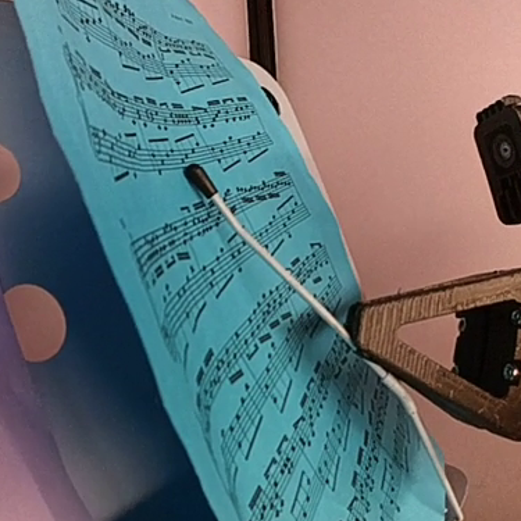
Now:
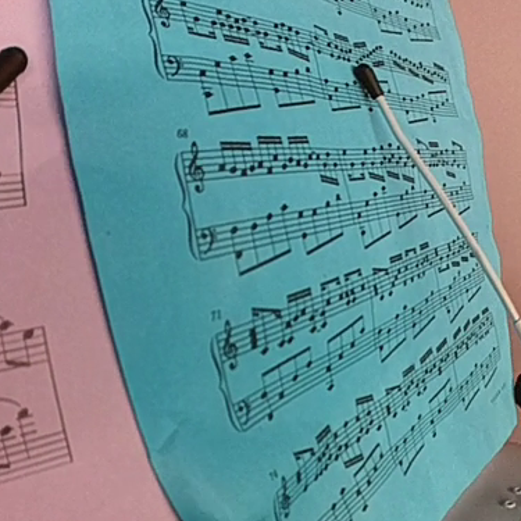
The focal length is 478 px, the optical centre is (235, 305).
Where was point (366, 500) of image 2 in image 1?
out of view
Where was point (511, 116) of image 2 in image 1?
[395, 140]
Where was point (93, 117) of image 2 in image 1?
out of view
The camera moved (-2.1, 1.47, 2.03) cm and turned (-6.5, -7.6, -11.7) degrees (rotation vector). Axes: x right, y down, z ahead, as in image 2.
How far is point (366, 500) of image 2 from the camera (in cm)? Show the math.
Same point in image 1: out of view, so can't triangulate
Depth by eye ≈ 12.5 cm
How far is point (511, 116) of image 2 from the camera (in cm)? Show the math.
Same point in image 1: (395, 140)
Lens distortion: too large to triangulate
Depth by eye ≈ 53.5 cm
